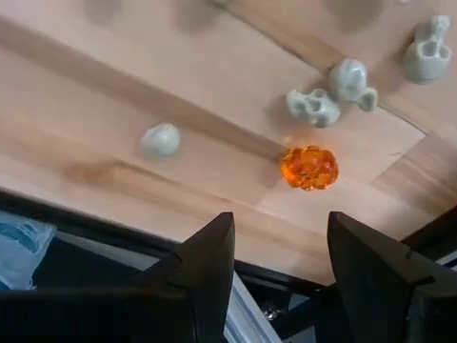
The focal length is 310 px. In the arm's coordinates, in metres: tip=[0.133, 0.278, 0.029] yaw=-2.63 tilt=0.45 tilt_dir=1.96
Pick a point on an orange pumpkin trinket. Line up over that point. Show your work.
Orange pumpkin trinket: at (308, 167)
Going straight down, the gripper lands at: (286, 173)
Offset right in the image ≈ 0.008 m
Offset up in the image ≈ 0.005 m
Image right, in the arm's axes = (cos(yaw), sin(yaw)) = (cos(-2.63), sin(-2.63)) = (-0.872, -0.490)
Image up, in the arm's axes = (-sin(yaw), cos(yaw)) = (0.490, -0.872)
Move = offset right · image right + offset up · image up = 0.008 · (-0.872, -0.490) + 0.005 · (0.490, -0.872) = (-0.005, -0.008) m
New position = tip + move = (0.133, 0.278) + (-0.005, -0.008) = (0.128, 0.270) m
Length of the move = √((-0.005)² + (-0.008)²) = 0.009 m
Lined up already (within 0.02 m)? 0.009 < 0.02, so yes
